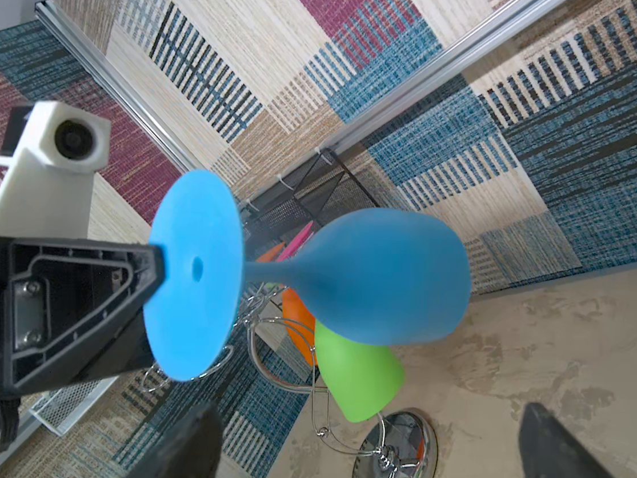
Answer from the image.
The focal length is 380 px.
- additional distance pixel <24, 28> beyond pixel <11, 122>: 24 inches
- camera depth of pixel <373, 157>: 27 inches
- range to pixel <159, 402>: 32 inches
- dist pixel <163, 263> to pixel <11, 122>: 6 inches
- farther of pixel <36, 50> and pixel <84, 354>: Pixel <36, 50>
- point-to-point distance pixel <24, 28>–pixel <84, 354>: 36 inches
